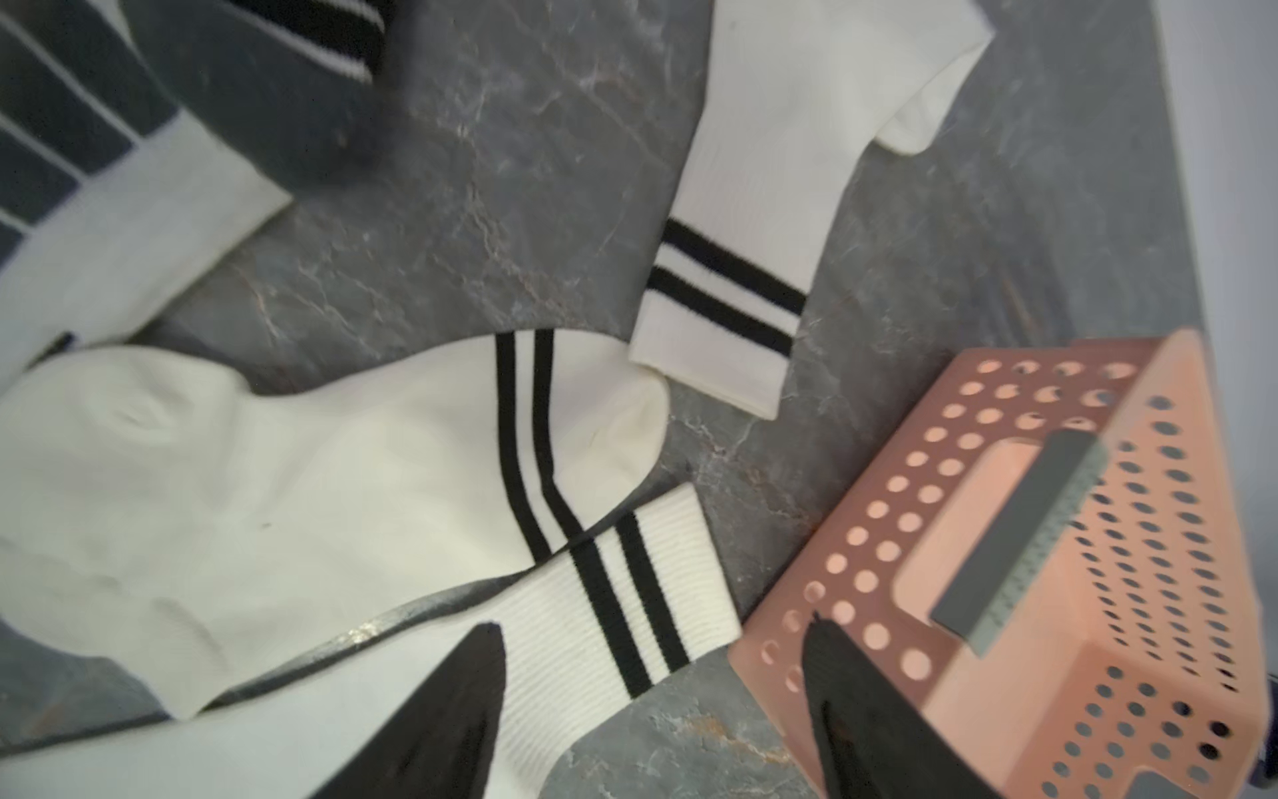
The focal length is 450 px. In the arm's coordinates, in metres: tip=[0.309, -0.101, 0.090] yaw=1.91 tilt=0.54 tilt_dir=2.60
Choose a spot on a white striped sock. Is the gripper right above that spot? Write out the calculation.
White striped sock: pixel (552, 691)
Going straight down, the gripper lands at: (557, 516)
Offset right in the image: about -0.003 m
Offset up in the image: about -0.067 m
Image right, in the arm's axes = (cos(yaw), sin(yaw)) = (cos(1.91), sin(1.91)) = (-0.333, 0.943)
Image up, in the arm's axes = (-sin(yaw), cos(yaw)) = (-0.943, -0.333)
Move = offset right * image right + offset up * image up = -0.003 * (-0.333, 0.943) + (-0.067) * (-0.943, -0.333) = (0.064, 0.019) m
Target = tip + move = (0.309, -0.101) + (0.064, 0.019) = (0.373, -0.082) m
Length of the move = sqrt(0.064^2 + 0.019^2) = 0.067 m
Lined up (within 0.02 m)? 0.067 >= 0.02, so no
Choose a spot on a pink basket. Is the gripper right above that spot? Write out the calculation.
Pink basket: pixel (1002, 691)
Going straight down, the gripper lands at: (557, 516)
Offset right in the image: about 0.292 m
Offset up in the image: about -0.160 m
Image right, in the arm's axes = (cos(yaw), sin(yaw)) = (cos(1.91), sin(1.91)) = (-0.333, 0.943)
Image up, in the arm's axes = (-sin(yaw), cos(yaw)) = (-0.943, -0.333)
Move = offset right * image right + offset up * image up = 0.292 * (-0.333, 0.943) + (-0.160) * (-0.943, -0.333) = (0.054, 0.329) m
Target = tip + move = (0.309, -0.101) + (0.054, 0.329) = (0.363, 0.228) m
Length of the move = sqrt(0.054^2 + 0.329^2) = 0.333 m
Lined up (within 0.02 m)? 0.333 >= 0.02, so no
